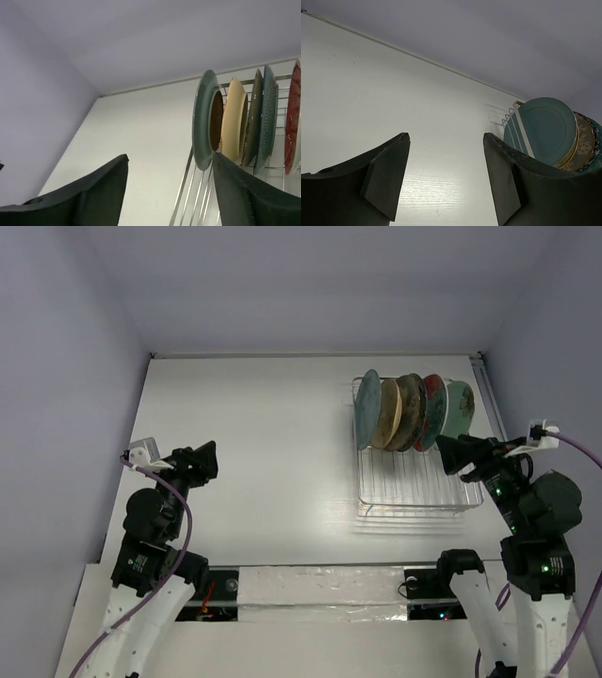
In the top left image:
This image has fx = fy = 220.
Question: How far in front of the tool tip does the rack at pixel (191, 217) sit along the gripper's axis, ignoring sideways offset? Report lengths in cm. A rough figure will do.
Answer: Approximately 8 cm

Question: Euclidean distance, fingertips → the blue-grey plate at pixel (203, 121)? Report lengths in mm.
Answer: Approximately 260 mm

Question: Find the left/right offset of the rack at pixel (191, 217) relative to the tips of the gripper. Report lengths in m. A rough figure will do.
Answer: Right 0.03 m

